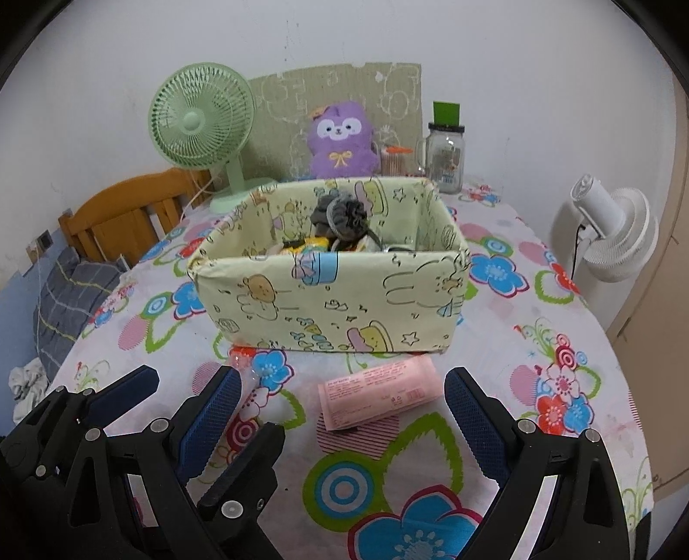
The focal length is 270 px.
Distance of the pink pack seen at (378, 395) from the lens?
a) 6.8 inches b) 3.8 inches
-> a
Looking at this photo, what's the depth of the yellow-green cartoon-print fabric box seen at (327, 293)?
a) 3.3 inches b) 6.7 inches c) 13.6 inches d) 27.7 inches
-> b
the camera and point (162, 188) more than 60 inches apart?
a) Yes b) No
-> b
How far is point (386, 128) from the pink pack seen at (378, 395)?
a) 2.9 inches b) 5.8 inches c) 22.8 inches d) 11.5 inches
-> c
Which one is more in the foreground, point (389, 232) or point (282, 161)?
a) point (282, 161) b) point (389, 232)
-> b
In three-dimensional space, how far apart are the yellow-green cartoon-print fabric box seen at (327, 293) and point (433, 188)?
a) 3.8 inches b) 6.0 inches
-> b
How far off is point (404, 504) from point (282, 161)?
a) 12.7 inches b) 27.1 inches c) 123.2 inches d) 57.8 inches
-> b
